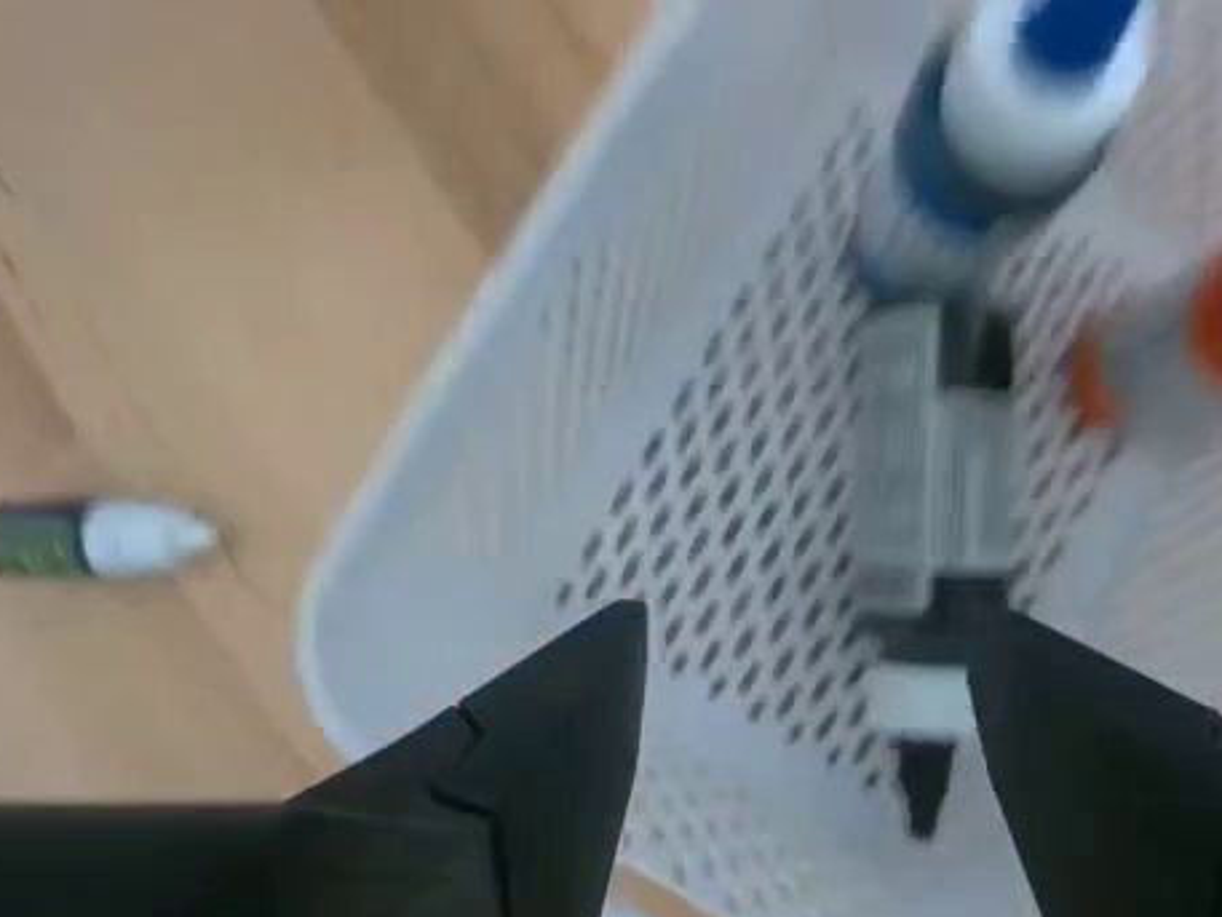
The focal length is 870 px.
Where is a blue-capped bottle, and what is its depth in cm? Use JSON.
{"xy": [1028, 84], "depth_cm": 12.6}
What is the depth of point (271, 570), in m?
0.216
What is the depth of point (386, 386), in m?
0.219
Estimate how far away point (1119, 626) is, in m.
0.219
